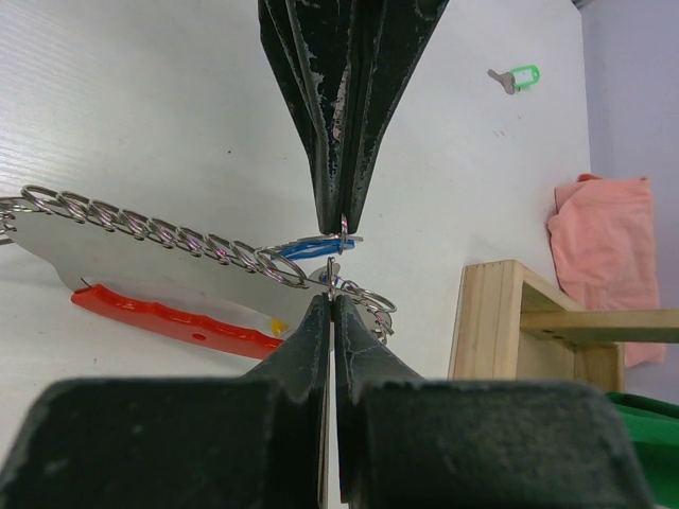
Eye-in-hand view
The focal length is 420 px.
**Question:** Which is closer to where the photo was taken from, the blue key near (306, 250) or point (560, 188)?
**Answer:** the blue key near (306, 250)

